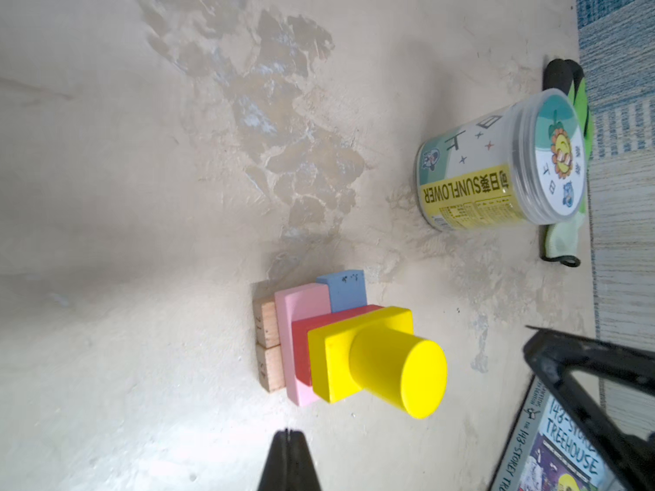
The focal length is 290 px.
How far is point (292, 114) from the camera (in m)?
0.198
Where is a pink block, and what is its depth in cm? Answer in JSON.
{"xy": [302, 302], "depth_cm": 16.5}
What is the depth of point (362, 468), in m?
0.223
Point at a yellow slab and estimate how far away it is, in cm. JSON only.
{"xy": [334, 385], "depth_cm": 13.7}
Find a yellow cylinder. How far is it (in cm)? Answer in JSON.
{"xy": [398, 363], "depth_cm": 11.9}
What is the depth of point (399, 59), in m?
0.249
